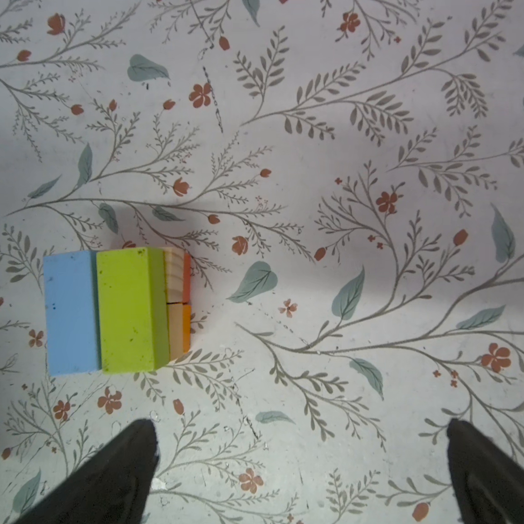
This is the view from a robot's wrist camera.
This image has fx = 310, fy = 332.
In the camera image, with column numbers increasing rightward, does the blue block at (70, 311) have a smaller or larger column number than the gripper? Smaller.
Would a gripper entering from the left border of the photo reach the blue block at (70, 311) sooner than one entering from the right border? Yes.
